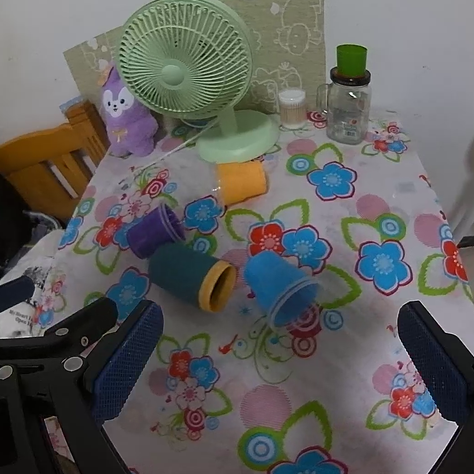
<question>If the two were slid sideways, each keeping its distance from the camera, until they overlapped in the picture, which of the purple plush rabbit at x=130, y=122 or the green desk fan at x=183, y=60 would be partly hidden?</question>
<answer>The purple plush rabbit</answer>
<question>From the camera's view, would pushing the orange cup at x=239, y=180 on its right side make it slide toward the purple plush rabbit at x=130, y=122?</question>
<answer>Yes</answer>
<question>In this frame rotated by 180 degrees, is the green cap at x=352, y=56 to the left or right of the purple plush rabbit at x=130, y=122?</question>
<answer>Left</answer>
<question>Suppose you skip the green desk fan at x=183, y=60 except when it is farther from the camera than the purple plush rabbit at x=130, y=122. Do you skip the green desk fan at x=183, y=60?</question>
<answer>Yes</answer>
<question>From the camera, which is not to the left of the other, the green cap at x=352, y=56 or the green desk fan at x=183, y=60?</question>
<answer>The green cap</answer>
